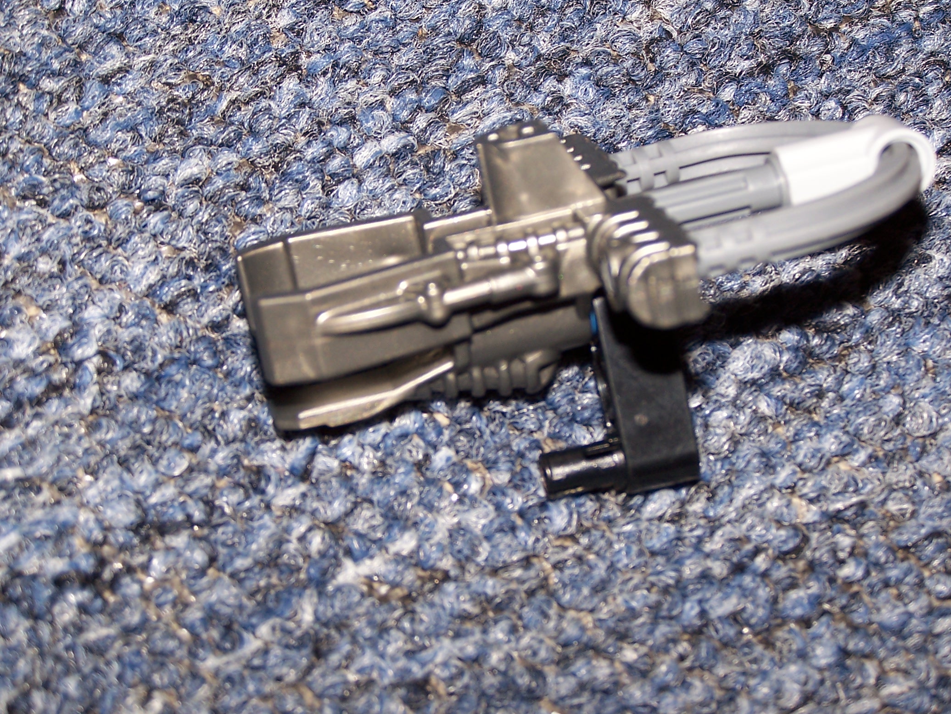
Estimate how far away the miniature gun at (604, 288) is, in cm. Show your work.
Edges: (238, 255), (852, 238)
Actual span ≈ 6.4 cm
Span in pixels = √((852 - 238)² + (255 - 238)²) = 614 px
Focal length ≈ 2500 px
Depth = focal length · actual span / span in pixels = 2500 · 6.4 / 614 = 26.1 cm
